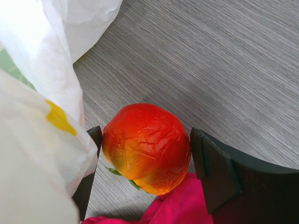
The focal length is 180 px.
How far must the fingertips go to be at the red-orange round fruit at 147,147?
3.1 cm

